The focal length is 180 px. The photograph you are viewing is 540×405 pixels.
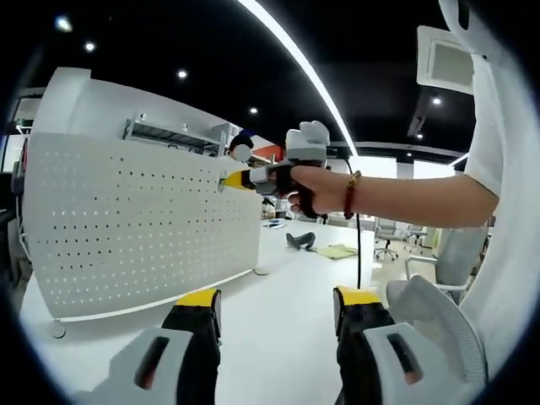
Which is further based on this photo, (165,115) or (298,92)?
(298,92)

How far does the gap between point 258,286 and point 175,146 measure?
2.864m

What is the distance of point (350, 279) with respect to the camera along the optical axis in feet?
1.941

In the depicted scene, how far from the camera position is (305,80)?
2429 millimetres

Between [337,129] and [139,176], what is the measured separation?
486.6 centimetres

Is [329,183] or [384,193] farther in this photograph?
[329,183]

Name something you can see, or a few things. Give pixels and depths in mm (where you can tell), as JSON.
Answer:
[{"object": "white chair", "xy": [439, 321]}, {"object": "white table", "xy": [278, 278], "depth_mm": 595}, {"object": "yellow cloth", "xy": [337, 251], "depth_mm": 941}, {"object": "white perforated mounting plate", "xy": [135, 228], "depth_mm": 285}]

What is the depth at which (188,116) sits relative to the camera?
8.853 feet

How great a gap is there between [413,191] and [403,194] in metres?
0.017

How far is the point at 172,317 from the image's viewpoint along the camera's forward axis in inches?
2.58

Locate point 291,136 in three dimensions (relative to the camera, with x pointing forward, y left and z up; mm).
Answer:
(278, -29, 116)

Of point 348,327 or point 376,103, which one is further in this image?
point 376,103

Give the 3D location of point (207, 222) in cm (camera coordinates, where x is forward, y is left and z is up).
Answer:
(45.2, 17.9, -4.2)

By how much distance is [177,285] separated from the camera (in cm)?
37.7

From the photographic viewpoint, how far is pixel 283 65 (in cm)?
207.2

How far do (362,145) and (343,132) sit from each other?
4.354ft

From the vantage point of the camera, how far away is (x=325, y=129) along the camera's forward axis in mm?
268

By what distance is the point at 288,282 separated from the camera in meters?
0.566
